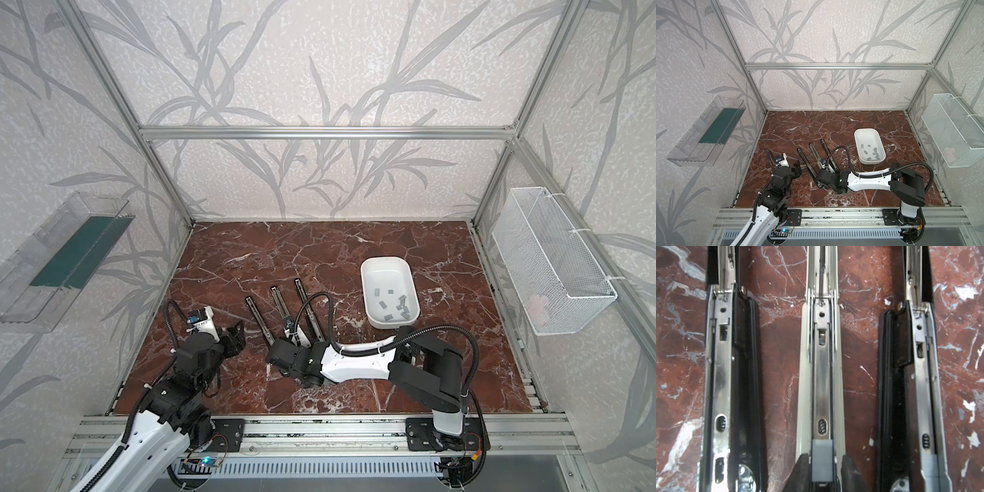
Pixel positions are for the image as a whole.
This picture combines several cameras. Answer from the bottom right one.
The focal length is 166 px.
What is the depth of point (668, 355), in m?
0.134
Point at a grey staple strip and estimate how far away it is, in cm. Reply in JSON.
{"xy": [822, 466], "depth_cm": 8.8}
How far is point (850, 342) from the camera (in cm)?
14.3
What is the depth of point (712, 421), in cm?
10.0
